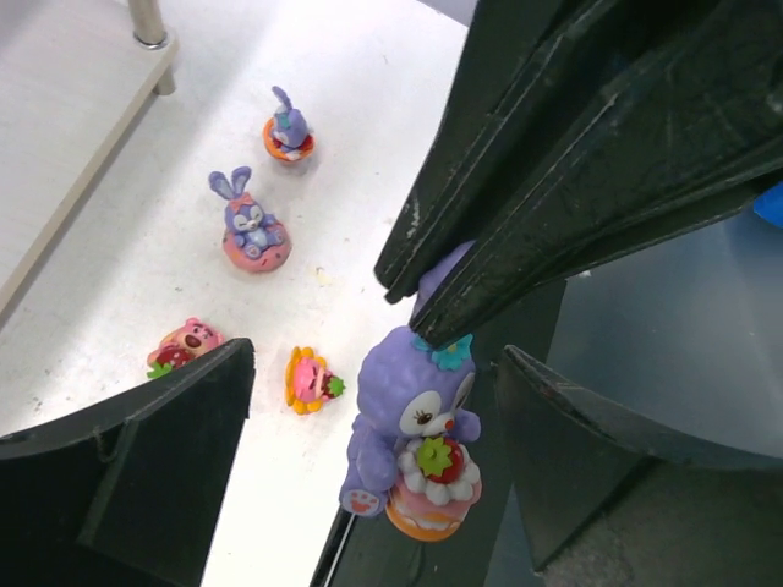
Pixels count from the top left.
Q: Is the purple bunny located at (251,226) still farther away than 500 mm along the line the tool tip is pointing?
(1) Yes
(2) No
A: 2
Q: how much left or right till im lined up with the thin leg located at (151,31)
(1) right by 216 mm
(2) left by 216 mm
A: 2
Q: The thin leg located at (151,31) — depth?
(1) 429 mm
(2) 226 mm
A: 1
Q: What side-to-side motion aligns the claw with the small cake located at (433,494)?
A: right by 17 mm
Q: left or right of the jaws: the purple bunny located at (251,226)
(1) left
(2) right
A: 1
